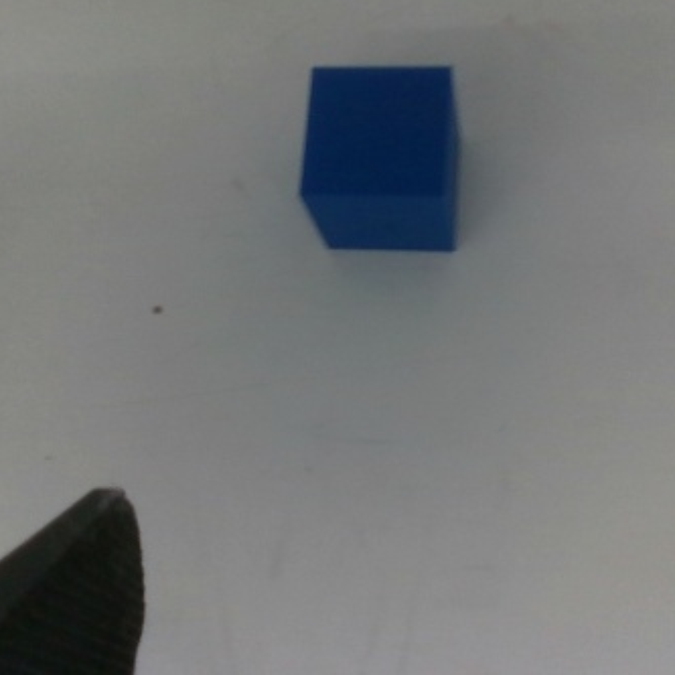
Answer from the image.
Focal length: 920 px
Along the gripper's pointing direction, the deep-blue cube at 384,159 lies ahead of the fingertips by 8.4 in.
